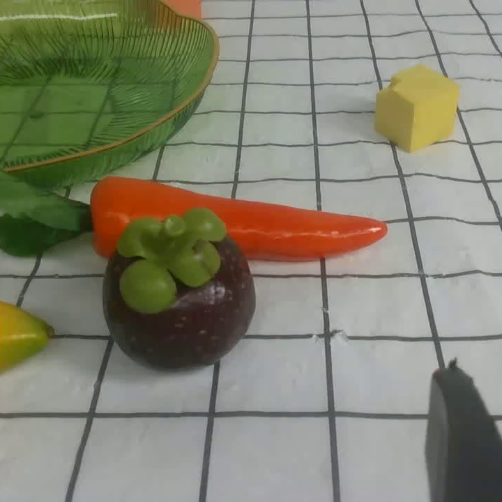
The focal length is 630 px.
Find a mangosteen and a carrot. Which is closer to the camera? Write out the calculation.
Mangosteen: pixel (179, 288), depth ≈ 24.8 cm
Carrot: pixel (278, 232), depth ≈ 31.9 cm
Depths: 24.8 < 31.9
Answer: mangosteen
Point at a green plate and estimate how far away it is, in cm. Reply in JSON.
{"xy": [49, 86], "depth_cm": 47.4}
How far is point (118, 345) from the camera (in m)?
0.267
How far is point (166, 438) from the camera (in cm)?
25.8
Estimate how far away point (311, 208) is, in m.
0.368
